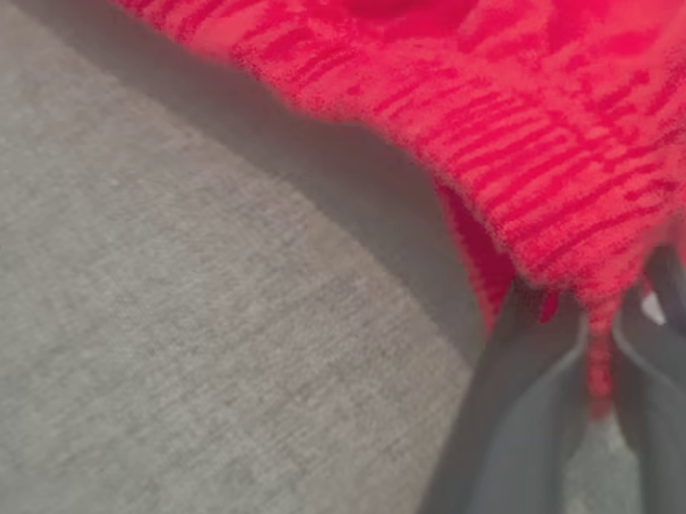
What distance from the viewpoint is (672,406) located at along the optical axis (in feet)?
0.23

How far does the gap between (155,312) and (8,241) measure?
0.089 ft

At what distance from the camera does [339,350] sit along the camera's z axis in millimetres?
130

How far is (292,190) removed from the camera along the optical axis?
144 millimetres

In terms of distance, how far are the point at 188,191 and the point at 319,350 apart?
0.04 m

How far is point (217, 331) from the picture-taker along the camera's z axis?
0.13 m

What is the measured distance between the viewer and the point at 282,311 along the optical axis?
0.13 meters

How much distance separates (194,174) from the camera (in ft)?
0.48

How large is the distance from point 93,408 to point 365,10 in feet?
0.24

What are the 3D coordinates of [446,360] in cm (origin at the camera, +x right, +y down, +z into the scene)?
(1.6, 1.6, 12.7)

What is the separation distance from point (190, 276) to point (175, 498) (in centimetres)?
3.4

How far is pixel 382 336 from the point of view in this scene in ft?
0.43

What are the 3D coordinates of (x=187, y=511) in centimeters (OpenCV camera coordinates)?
(-2.0, 3.4, 12.3)

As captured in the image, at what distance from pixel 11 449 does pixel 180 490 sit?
0.078ft

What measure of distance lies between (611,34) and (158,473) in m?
0.09

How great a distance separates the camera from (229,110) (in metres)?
0.15

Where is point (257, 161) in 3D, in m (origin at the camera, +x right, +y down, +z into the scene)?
(-0.014, -0.017, 0.148)

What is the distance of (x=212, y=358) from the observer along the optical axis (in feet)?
0.43
